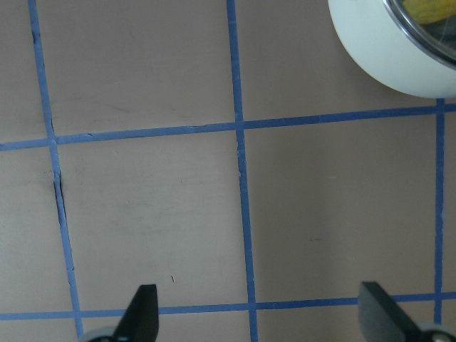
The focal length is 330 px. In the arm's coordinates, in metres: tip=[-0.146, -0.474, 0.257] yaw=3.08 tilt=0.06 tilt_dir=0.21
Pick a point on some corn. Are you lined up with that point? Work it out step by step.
Corn: pixel (423, 11)
Going straight down, the gripper lands at: (251, 192)
Gap right in the image ≈ 0.165 m
Gap up in the image ≈ 0.191 m
Image right, in the arm's axes = (cos(yaw), sin(yaw)) = (cos(3.08), sin(3.08)) = (-0.998, 0.062)
Image up, in the arm's axes = (-sin(yaw), cos(yaw)) = (-0.062, -0.998)
Move = gap right × image right + gap up × image up = 0.165 × (-0.998, 0.062) + 0.191 × (-0.062, -0.998) = (-0.177, -0.180) m
Target = tip + move = (-0.146, -0.474) + (-0.177, -0.180) = (-0.323, -0.654) m
Length of the move = √((-0.177)² + (-0.180)²) = 0.252 m
Lined up (within 0.02 m)? 0.252 ≥ 0.02, so no
